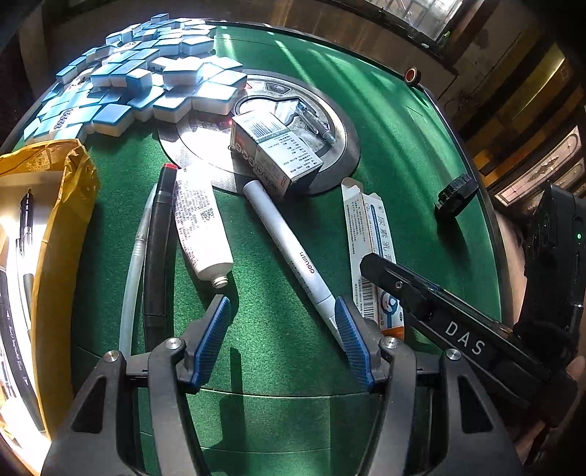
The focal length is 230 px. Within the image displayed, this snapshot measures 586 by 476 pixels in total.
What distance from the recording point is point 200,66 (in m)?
0.177

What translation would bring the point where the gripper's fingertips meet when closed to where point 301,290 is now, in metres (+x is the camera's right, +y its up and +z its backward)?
(0.014, -0.001, -0.029)

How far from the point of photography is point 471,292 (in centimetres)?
20.7

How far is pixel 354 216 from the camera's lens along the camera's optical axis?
7.15 inches

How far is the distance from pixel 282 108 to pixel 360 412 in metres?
0.311

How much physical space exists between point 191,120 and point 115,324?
0.198 metres

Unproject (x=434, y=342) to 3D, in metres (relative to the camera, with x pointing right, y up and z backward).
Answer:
(0.068, -0.045, -0.076)

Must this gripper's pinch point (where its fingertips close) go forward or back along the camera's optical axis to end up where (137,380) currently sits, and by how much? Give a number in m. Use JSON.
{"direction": "back", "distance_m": 0.071}

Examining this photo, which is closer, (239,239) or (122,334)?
(122,334)

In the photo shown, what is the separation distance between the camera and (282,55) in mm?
310

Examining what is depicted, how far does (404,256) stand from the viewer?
196 millimetres

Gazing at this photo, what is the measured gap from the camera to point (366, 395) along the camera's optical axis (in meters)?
0.138

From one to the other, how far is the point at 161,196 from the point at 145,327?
0.088 m

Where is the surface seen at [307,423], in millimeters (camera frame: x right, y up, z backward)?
(18, -130, -122)

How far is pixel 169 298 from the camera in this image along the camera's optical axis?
135mm

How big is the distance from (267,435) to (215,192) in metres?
0.188

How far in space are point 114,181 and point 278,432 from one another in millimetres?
238

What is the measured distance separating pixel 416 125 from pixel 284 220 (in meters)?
0.358

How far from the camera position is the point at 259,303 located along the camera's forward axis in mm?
149

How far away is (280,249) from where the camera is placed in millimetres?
158

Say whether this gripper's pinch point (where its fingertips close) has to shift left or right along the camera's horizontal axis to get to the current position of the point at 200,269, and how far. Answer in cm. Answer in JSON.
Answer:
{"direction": "left", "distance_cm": 4.9}

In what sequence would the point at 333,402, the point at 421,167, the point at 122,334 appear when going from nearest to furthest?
the point at 122,334
the point at 333,402
the point at 421,167

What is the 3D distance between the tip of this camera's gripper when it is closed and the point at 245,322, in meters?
0.033

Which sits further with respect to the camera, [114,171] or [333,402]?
[114,171]

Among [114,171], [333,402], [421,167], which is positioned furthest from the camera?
[421,167]

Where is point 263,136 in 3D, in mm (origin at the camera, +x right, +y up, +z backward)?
(-14, 80, -160)

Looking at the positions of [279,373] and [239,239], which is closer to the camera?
[279,373]
